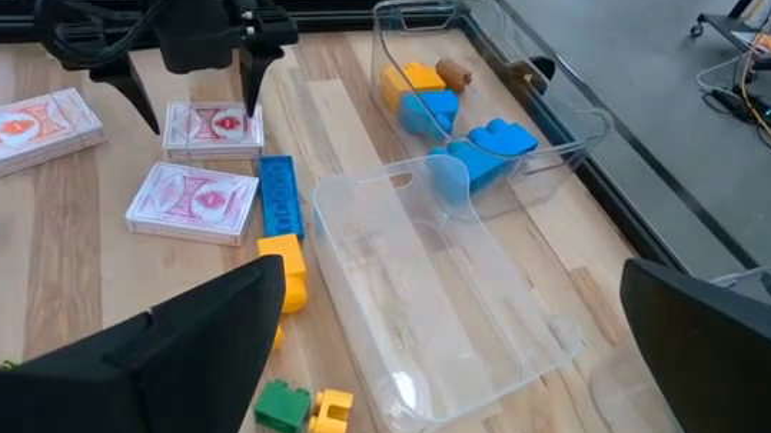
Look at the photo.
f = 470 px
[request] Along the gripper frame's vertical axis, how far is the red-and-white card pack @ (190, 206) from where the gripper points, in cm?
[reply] 9.2 cm down
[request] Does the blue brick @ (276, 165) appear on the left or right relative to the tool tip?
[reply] left
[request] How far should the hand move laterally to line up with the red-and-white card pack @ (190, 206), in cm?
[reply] 19.9 cm left
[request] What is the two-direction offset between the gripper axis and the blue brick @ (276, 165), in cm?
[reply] 14.2 cm left, 7.5 cm down
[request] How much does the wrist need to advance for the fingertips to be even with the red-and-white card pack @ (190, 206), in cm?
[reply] 27.3 cm
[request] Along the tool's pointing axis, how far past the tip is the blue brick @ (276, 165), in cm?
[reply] 33.9 cm
